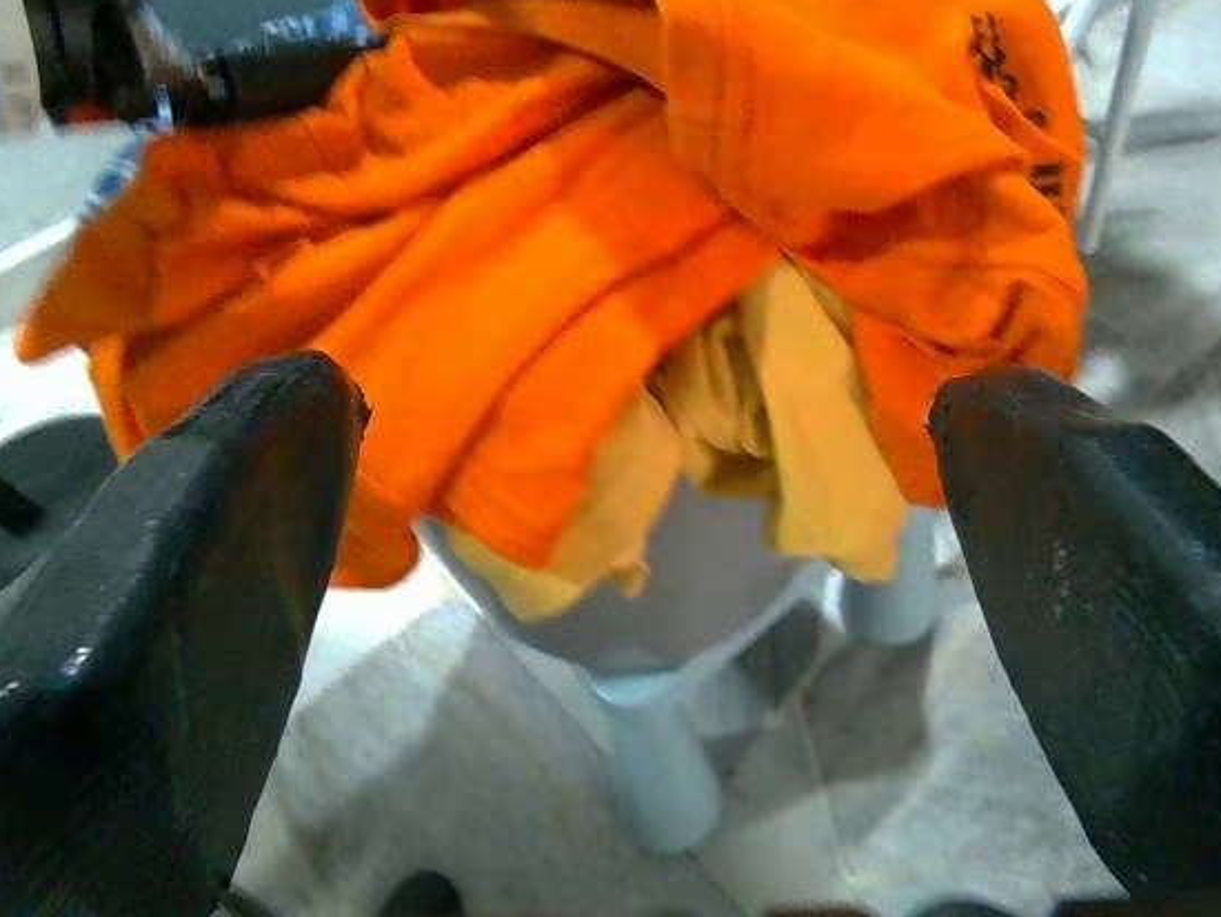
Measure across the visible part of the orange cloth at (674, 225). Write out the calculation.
Actual size ≈ 34.8 cm
Edges: (22, 329), (1079, 162)
Apparent size = √((1079 - 22)² + (329 - 162)²) = 1070 px
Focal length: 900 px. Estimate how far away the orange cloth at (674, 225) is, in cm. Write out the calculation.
Depth = focal length × actual size / apparent size = 900 × 34.8 / 1070 = 29.3 cm
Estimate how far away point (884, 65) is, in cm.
22.9
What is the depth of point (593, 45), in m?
0.256
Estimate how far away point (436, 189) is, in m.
0.273
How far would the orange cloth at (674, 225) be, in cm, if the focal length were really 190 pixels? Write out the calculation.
Depth = focal length × actual size / apparent size = 190 × 34.8 / 1070 = 6.2 cm
